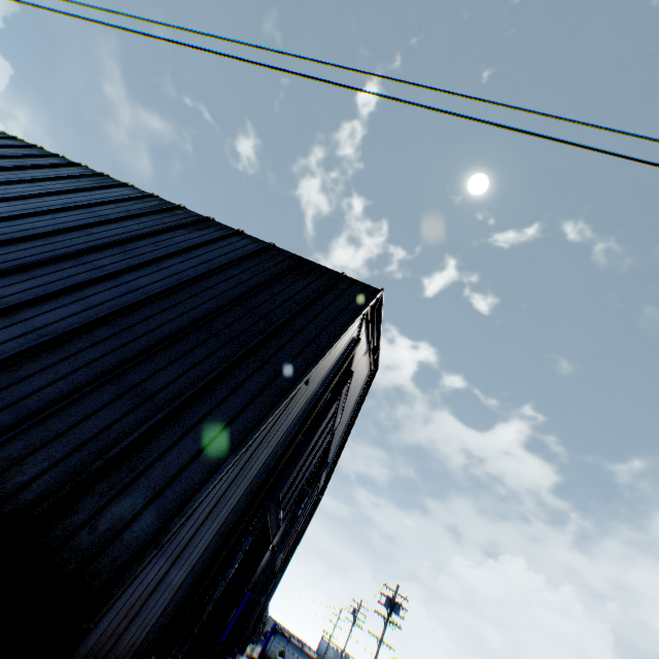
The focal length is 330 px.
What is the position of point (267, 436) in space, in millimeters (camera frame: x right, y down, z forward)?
(-1398, 2392, 7395)

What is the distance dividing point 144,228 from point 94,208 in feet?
7.04

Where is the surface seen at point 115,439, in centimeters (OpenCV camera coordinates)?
(-327, 168, 504)

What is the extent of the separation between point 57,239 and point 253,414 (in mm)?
8184

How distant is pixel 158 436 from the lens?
523 cm

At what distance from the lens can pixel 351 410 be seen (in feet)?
73.5

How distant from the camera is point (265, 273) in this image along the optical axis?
10180mm

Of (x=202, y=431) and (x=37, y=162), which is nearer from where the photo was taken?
(x=202, y=431)

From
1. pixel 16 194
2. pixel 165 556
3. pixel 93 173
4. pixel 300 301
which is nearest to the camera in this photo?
pixel 165 556

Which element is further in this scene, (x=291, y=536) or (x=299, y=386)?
(x=291, y=536)

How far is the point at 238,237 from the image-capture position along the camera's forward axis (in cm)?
1190

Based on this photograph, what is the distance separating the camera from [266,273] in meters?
10.2

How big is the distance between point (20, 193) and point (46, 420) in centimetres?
1046

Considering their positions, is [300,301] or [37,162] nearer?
[300,301]

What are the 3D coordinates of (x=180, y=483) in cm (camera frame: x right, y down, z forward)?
(-213, 221, 473)

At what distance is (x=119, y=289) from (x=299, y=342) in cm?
456

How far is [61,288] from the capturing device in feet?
24.3

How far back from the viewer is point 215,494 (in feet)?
19.9

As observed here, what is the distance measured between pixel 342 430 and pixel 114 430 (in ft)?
61.8

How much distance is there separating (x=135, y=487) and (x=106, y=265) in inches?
258

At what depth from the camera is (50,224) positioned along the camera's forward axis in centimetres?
982

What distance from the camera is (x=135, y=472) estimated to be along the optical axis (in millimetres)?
4719

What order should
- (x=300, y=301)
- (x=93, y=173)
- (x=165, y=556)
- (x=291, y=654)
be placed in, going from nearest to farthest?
(x=165, y=556) → (x=300, y=301) → (x=93, y=173) → (x=291, y=654)
